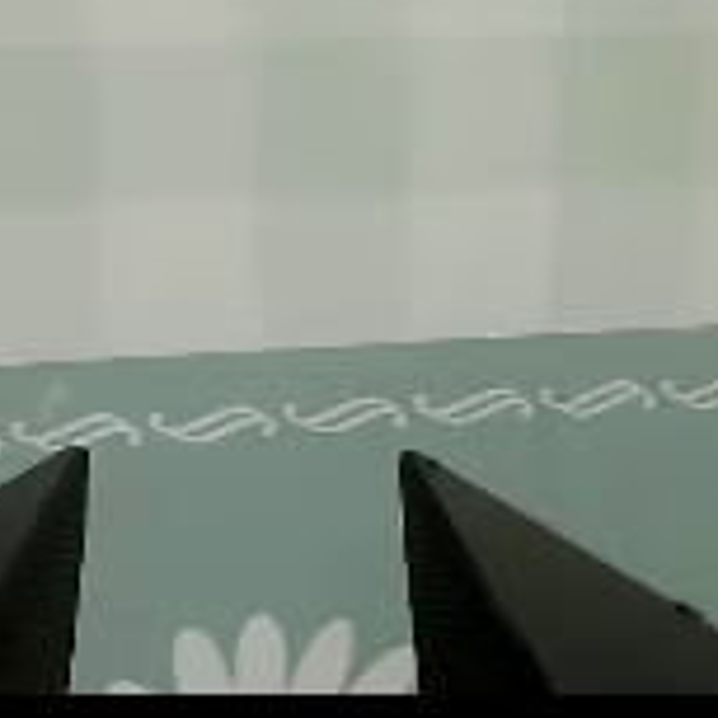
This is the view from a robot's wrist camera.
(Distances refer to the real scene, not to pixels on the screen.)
1. Now find how far point column 279, row 297 is from point column 490, row 185.
Around 62 mm
2. Estimate depth: point column 44, row 105.
Around 264 mm
3. Depth of point column 72, row 288 from the viewer?
Around 273 mm
4. Estimate the distance from the camera to point column 180, row 316.
Around 280 mm
5. Is it the case that point column 175, row 114 is closer to the camera than point column 673, row 471? (yes/no)
Yes
6. Quick one: depth of point column 490, row 185?
Around 292 mm
